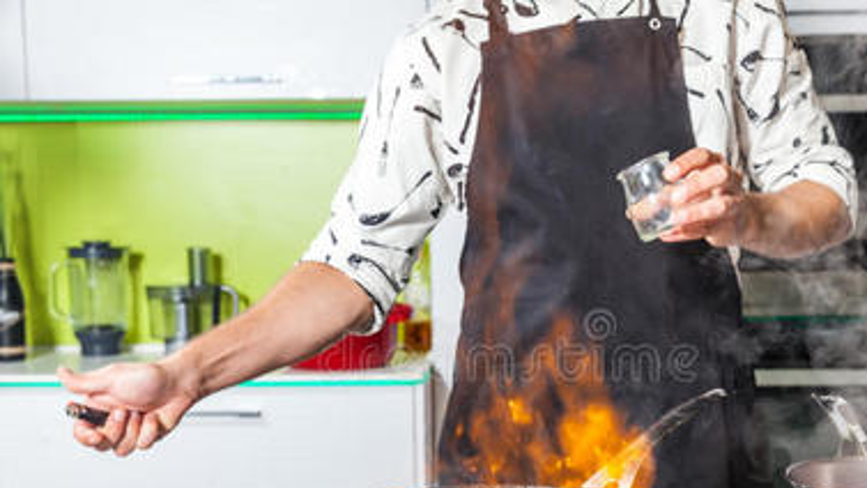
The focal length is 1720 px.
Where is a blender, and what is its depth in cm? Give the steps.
Position in the image: (95, 295)
Endpoints: (90, 242), (100, 355)
Span in the image = sqrt((100 - 90)**2 + (355 - 242)**2) = 113 px
Physical span ~ 18.4 cm
Depth = focal length * physical span / span in the image = 1720 * 18.4 / 113 = 280.1 cm
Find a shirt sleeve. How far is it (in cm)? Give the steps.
Position in the image: (389, 185)
Endpoints: (371, 330), (417, 40)
Span in the image = sqrt((417 - 371)**2 + (330 - 40)**2) = 294 px
Physical span ~ 30.7 cm
Depth = focal length * physical span / span in the image = 1720 * 30.7 / 294 = 179.6 cm
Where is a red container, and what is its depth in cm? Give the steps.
Position in the image: (362, 346)
Endpoints: (295, 367), (412, 314)
Span in the image = sqrt((412 - 295)**2 + (367 - 314)**2) = 128 px
Physical span ~ 18.8 cm
Depth = focal length * physical span / span in the image = 1720 * 18.8 / 128 = 252.6 cm
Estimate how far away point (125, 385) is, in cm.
146.6
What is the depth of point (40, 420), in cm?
249.1
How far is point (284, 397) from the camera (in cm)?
246.9
